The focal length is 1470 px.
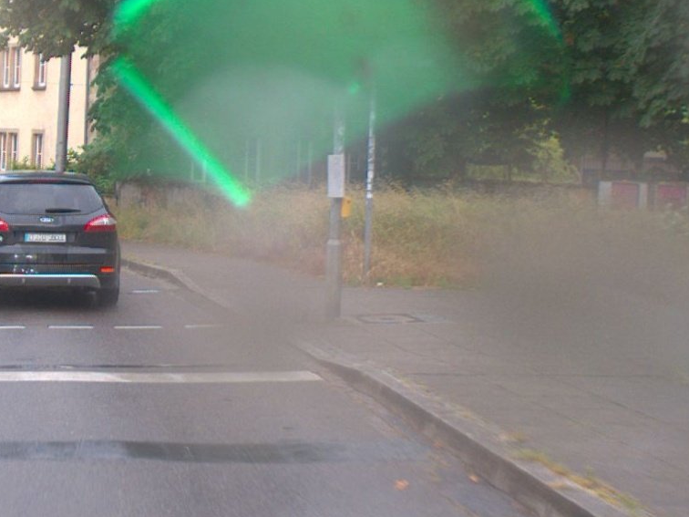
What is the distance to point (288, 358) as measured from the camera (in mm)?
12346

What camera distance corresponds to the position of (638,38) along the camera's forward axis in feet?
84.4

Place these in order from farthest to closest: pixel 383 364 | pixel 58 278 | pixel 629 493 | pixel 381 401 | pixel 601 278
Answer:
1. pixel 601 278
2. pixel 58 278
3. pixel 383 364
4. pixel 381 401
5. pixel 629 493

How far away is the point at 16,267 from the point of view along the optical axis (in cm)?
1521

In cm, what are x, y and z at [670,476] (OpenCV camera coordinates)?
(148, 95, 710)

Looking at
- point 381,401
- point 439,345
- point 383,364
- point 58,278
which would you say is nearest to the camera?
point 381,401

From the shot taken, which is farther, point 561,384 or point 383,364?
point 383,364

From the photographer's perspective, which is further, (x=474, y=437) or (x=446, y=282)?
(x=446, y=282)

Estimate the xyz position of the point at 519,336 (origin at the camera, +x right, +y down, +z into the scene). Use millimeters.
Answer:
(1536, 656, 13471)

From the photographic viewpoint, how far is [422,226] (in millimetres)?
20837

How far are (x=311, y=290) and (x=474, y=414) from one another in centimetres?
994

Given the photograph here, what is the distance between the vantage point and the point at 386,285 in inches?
758

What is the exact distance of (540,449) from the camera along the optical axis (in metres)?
7.65

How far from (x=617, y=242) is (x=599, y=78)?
12470 mm

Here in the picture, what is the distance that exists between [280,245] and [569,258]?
197 inches

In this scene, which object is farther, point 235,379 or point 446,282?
point 446,282

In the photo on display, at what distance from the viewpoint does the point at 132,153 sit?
170 feet

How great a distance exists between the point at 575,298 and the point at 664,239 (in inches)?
92.5

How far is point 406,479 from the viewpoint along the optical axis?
7666 millimetres

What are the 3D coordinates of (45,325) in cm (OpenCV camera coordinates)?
(-308, 67, 1502)

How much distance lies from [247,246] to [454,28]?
8.73 metres

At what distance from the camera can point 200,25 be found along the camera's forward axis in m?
31.6

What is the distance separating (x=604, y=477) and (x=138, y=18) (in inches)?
1269
